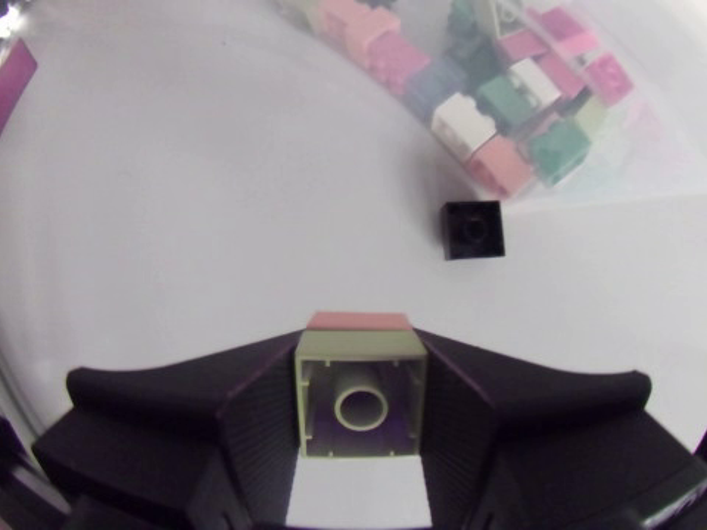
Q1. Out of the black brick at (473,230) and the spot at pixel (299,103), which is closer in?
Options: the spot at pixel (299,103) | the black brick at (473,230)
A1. the black brick at (473,230)

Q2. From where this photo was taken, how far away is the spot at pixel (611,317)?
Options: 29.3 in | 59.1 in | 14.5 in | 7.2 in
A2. 7.2 in

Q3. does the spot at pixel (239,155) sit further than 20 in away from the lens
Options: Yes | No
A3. No

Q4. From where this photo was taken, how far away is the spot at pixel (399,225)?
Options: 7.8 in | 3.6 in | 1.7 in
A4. 7.8 in

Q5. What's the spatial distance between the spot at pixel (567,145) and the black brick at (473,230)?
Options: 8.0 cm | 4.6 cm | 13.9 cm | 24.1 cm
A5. 8.0 cm

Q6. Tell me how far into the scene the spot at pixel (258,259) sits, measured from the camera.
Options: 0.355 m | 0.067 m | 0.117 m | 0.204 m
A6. 0.204 m

